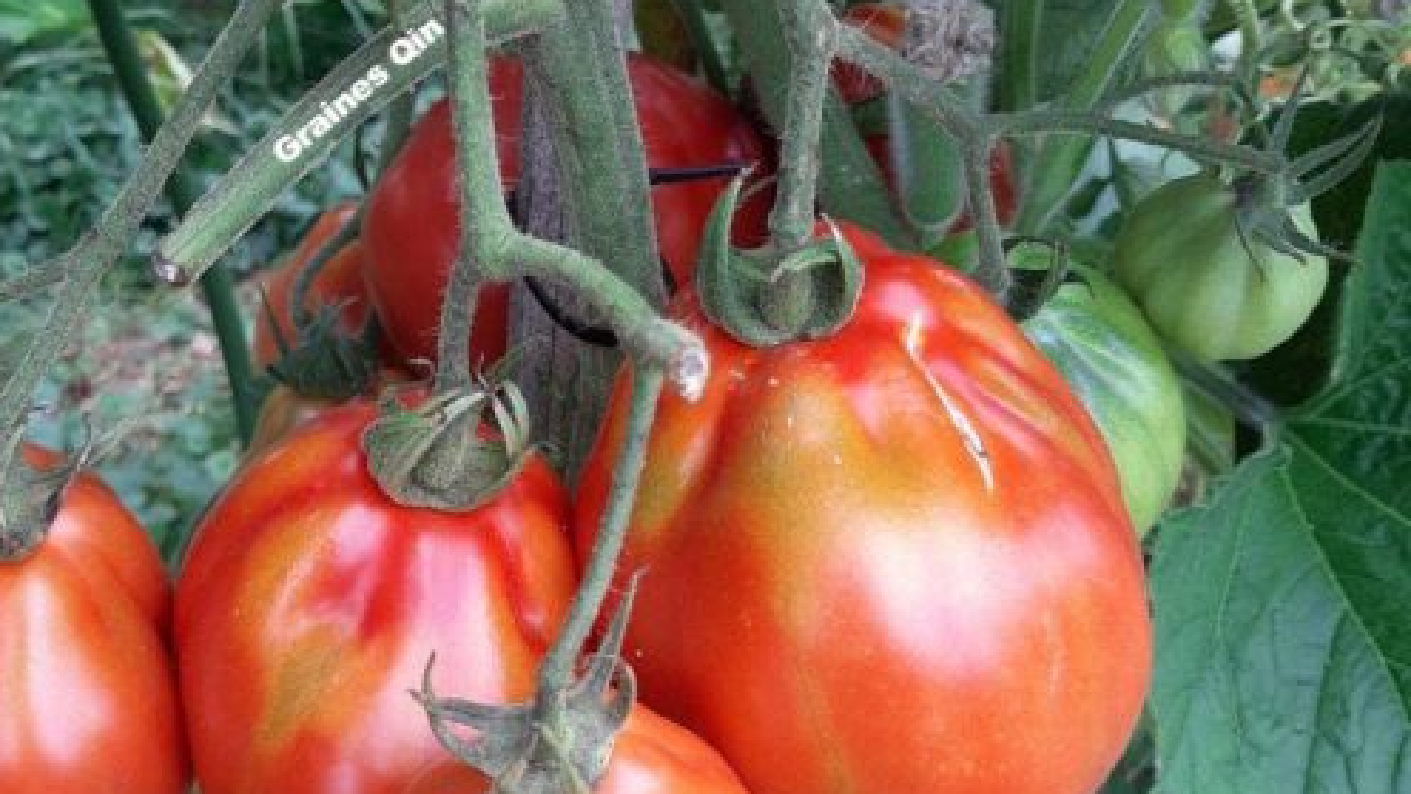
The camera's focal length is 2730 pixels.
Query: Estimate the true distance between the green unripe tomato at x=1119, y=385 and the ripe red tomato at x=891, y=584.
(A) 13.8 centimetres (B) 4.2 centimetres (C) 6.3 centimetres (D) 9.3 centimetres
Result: (D) 9.3 centimetres
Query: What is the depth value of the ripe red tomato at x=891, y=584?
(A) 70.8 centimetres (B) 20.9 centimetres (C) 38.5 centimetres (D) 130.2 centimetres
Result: (C) 38.5 centimetres
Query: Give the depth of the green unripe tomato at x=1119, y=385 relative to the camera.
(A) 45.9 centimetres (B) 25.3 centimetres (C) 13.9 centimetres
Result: (A) 45.9 centimetres
